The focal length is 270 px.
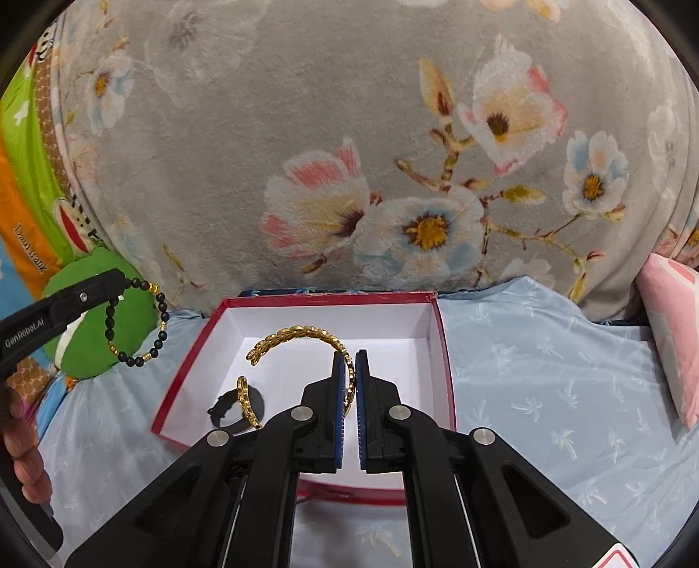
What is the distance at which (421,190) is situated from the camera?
1.145 feet

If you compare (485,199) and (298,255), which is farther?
(298,255)

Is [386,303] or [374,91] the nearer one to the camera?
[374,91]

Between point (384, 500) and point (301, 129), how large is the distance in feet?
1.445

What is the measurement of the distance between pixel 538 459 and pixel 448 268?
0.334m

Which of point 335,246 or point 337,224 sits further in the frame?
point 335,246

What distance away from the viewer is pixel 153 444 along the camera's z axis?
28.1cm

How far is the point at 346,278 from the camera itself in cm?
47.8

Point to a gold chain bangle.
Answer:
(302, 333)

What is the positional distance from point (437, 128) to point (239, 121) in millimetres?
256

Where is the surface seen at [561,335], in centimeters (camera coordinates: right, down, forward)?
(35.2, 7.1, 35.0)

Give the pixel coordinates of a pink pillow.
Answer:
(673, 331)

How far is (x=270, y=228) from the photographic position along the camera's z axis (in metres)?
0.406

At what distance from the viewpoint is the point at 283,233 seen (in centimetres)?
41.3

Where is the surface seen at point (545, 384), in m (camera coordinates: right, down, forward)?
(0.287, 0.134, 0.310)

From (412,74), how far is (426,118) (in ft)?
0.201

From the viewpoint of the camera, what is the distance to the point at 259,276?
1.594ft

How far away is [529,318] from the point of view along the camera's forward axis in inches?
15.13

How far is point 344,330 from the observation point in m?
0.405
